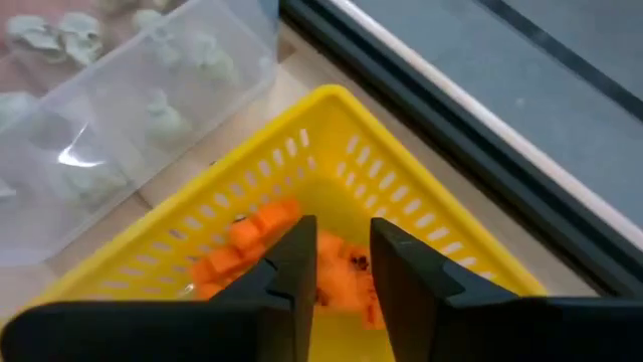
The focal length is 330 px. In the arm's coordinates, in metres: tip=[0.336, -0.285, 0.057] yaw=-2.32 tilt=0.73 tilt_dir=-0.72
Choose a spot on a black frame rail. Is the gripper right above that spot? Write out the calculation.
Black frame rail: at (573, 231)
Where the gripper would land: (345, 255)
Gap right in the image ≈ 0.107 m
Gap up in the image ≈ 0.010 m
Image right, in the arm's axes = (cos(yaw), sin(yaw)) = (cos(-2.32), sin(-2.32)) = (-0.681, -0.732)
Image up, in the arm's axes = (-sin(yaw), cos(yaw)) = (0.732, -0.681)
Move = gap right × image right + gap up × image up = 0.107 × (-0.681, -0.732) + 0.010 × (0.732, -0.681) = (-0.066, -0.085) m
Target = tip + move = (0.336, -0.285) + (-0.066, -0.085) = (0.270, -0.370) m
Length of the move = √((-0.066)² + (-0.085)²) = 0.108 m
Lined up (within 0.02 m)? 0.108 ≥ 0.02, so no
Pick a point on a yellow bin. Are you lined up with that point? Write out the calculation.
Yellow bin: at (325, 157)
Where the gripper would land: (345, 255)
Gap right in the image ≈ -0.010 m
Gap up in the image ≈ 0.046 m
Image right, in the arm's axes = (cos(yaw), sin(yaw)) = (cos(-2.32), sin(-2.32)) = (-0.681, -0.732)
Image up, in the arm's axes = (-sin(yaw), cos(yaw)) = (0.732, -0.681)
Move = gap right × image right + gap up × image up = -0.010 × (-0.681, -0.732) + 0.046 × (0.732, -0.681) = (0.040, -0.024) m
Target = tip + move = (0.336, -0.285) + (0.040, -0.024) = (0.376, -0.309) m
Length of the move = √(0.040² + (-0.024)²) = 0.047 m
Lined up (within 0.02 m)? 0.047 ≥ 0.02, so no
